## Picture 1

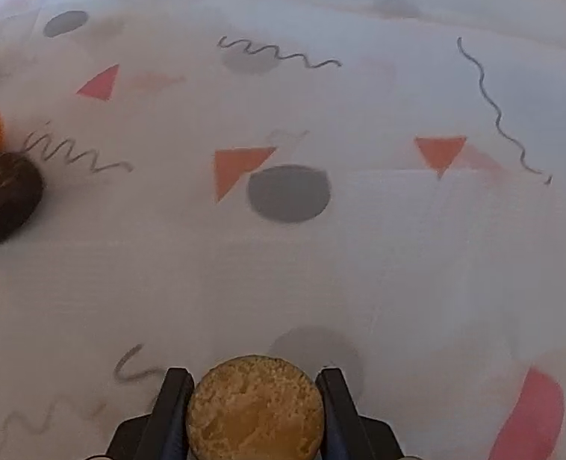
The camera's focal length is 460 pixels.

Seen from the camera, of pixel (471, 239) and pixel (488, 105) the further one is pixel (488, 105).
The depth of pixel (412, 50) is 0.212 m.
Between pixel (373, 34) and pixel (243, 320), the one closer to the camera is pixel (243, 320).
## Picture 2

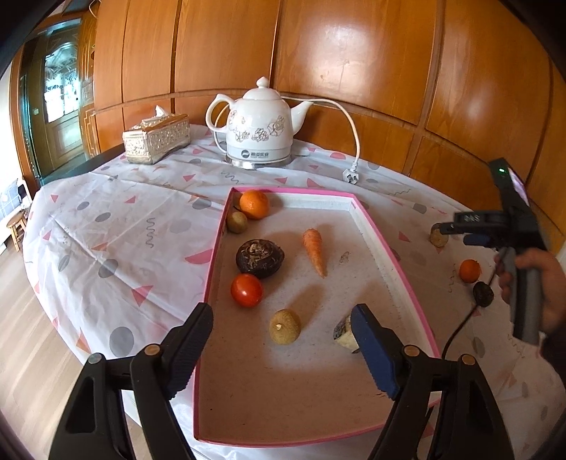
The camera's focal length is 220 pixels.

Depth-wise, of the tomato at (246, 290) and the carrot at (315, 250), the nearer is the tomato.
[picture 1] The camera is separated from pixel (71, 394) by 0.123 m.
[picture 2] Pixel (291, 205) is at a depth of 0.319 m.
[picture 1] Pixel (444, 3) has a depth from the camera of 0.239 m.
